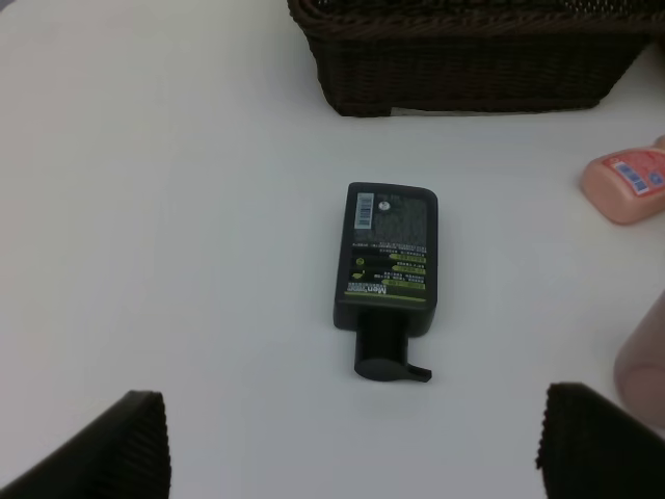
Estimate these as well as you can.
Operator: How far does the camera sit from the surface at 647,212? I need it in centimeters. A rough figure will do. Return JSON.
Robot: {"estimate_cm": 45}
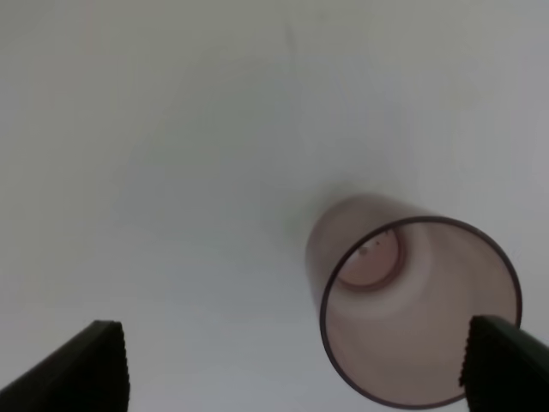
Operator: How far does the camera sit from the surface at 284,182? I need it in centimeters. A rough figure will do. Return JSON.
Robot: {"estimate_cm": 26}
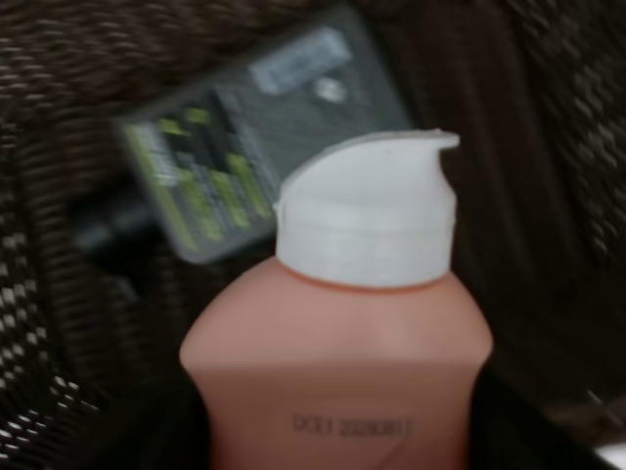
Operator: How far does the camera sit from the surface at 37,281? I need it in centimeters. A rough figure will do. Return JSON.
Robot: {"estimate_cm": 27}
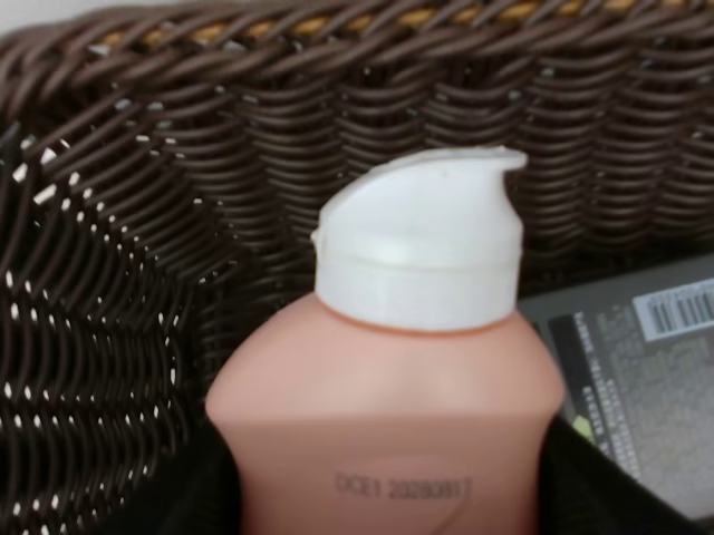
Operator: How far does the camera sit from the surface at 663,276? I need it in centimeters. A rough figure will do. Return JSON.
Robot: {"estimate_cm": 17}
